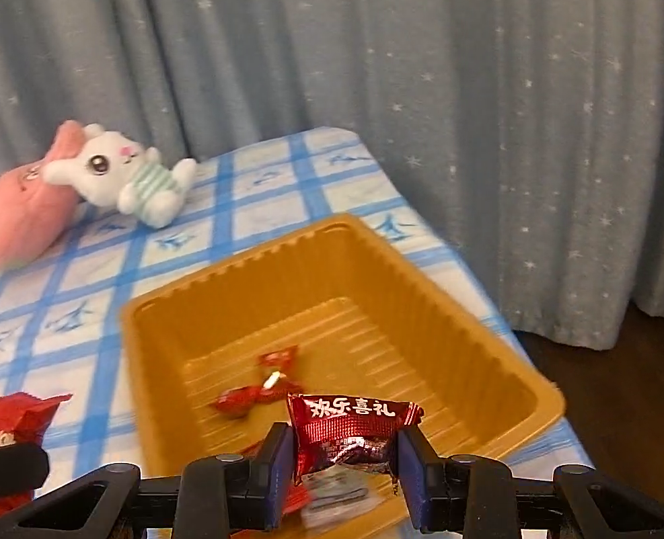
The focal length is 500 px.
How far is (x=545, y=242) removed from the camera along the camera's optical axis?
45.97 inches

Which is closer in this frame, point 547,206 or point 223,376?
point 223,376

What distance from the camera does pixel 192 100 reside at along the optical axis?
2.670 ft

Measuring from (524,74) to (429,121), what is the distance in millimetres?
256

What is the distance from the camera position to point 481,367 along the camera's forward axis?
284 mm

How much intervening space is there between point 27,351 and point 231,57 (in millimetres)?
537

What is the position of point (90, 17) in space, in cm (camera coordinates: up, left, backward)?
(40.5, 37.9, -65.9)

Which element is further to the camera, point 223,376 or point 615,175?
point 615,175

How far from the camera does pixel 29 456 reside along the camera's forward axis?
133 mm

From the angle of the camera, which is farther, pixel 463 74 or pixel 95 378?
pixel 463 74

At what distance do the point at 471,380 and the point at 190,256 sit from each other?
0.37 meters

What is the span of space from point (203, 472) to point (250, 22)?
0.84 m

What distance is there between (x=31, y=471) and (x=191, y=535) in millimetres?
104

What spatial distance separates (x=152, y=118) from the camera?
0.81m

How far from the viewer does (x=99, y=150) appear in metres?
0.58

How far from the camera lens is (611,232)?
1062mm

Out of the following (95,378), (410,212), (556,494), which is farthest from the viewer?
(410,212)

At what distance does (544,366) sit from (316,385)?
1.09 meters

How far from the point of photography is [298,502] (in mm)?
257

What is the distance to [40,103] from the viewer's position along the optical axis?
2.655 feet

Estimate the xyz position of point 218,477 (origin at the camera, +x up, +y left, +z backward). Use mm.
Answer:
(-37, 21, -83)

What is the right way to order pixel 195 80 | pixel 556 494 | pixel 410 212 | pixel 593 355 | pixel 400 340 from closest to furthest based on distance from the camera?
pixel 556 494 → pixel 400 340 → pixel 410 212 → pixel 195 80 → pixel 593 355

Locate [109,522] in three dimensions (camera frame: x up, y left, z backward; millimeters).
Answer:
(-39, 35, -66)
